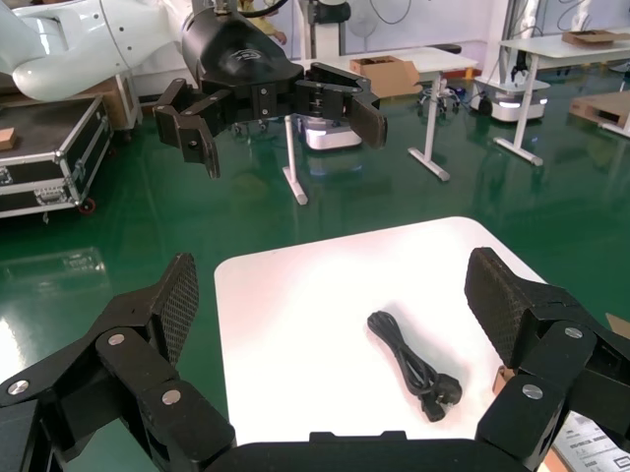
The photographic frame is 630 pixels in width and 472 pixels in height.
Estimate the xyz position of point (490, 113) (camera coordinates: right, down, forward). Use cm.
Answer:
(153.5, -107.3, 379.6)

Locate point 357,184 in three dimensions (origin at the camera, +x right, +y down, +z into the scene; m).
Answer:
(0.277, -0.337, 2.823)

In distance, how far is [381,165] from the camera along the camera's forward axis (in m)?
3.042

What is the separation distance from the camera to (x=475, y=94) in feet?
12.563

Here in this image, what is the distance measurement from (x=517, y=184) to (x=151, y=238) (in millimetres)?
2241

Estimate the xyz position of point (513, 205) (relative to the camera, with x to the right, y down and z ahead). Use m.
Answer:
(1.154, -0.180, 2.527)

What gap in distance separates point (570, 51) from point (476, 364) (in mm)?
2743

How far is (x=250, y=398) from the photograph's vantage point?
0.605 metres

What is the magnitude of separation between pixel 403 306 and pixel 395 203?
1.895 metres

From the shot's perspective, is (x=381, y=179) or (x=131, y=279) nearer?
(x=131, y=279)

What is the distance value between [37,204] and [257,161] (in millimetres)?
1458

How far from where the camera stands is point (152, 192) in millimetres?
2803

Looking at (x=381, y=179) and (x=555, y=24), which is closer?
(x=381, y=179)

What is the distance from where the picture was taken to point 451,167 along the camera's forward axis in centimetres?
297.7

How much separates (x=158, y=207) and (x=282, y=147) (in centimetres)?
116.2

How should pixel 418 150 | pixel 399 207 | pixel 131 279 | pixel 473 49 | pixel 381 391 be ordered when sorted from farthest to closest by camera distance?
1. pixel 473 49
2. pixel 418 150
3. pixel 399 207
4. pixel 131 279
5. pixel 381 391

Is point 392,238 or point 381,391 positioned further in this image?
point 392,238

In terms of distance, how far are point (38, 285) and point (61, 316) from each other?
0.987 ft

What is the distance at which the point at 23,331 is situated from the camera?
1.720m

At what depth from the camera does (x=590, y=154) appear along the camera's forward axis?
3075mm

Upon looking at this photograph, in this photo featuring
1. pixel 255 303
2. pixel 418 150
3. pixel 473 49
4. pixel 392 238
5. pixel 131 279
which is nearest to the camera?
pixel 255 303

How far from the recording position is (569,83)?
15.283ft

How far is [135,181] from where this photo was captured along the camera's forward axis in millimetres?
2940
